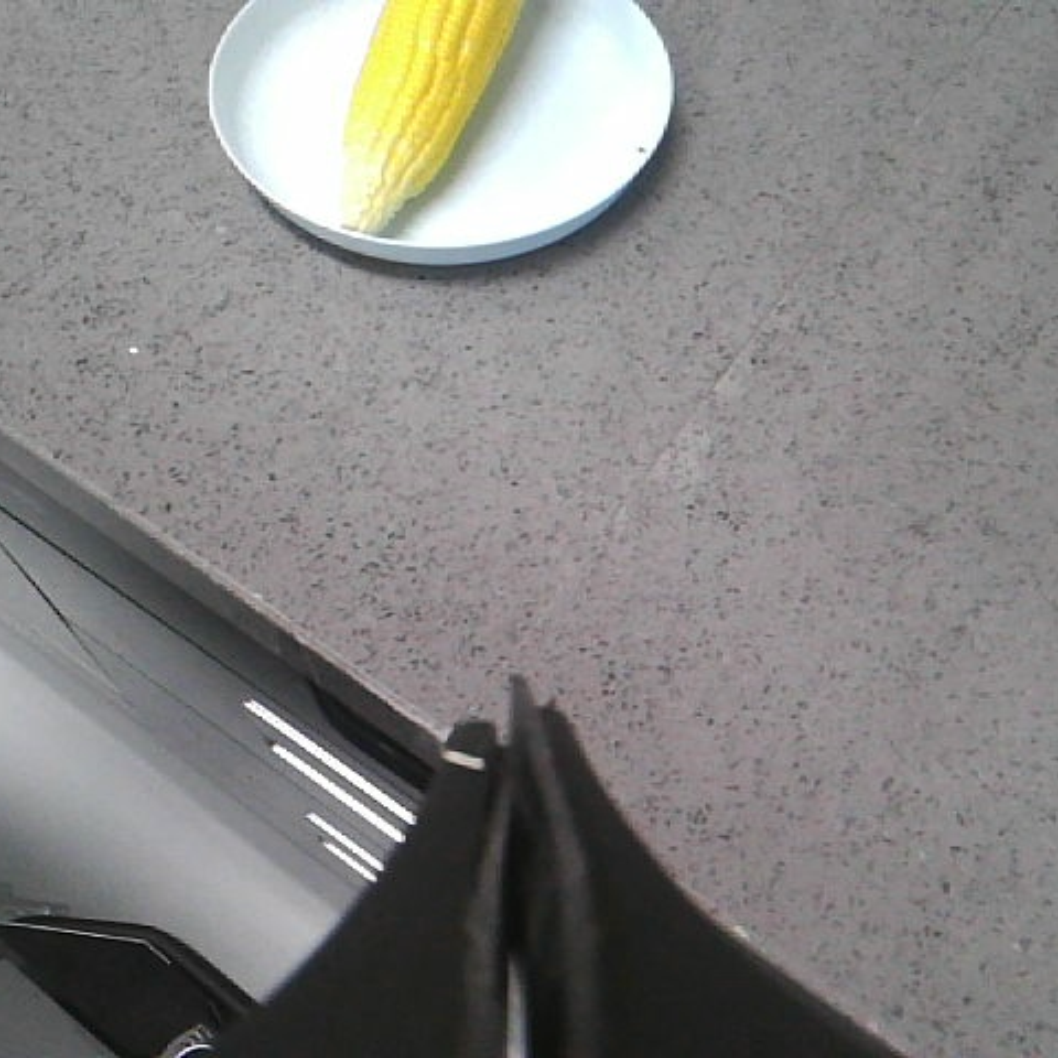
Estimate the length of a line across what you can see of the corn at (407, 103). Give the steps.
True span ≈ 4.4 cm
Opposite edges: (355, 84), (466, 125)
Span in pixels = √((466 − 355)² + (125 − 84)²) = 118 px
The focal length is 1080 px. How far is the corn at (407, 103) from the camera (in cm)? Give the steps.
Depth = focal length × true span / span in pixels = 1080 × 4.4 / 118 = 40.3 cm
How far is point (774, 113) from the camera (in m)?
0.458
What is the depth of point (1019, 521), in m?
0.362
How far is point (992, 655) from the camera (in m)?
0.338
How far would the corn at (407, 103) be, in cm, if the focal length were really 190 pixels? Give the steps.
Depth = focal length × true span / span in pixels = 190 × 4.4 / 118 = 7.1 cm
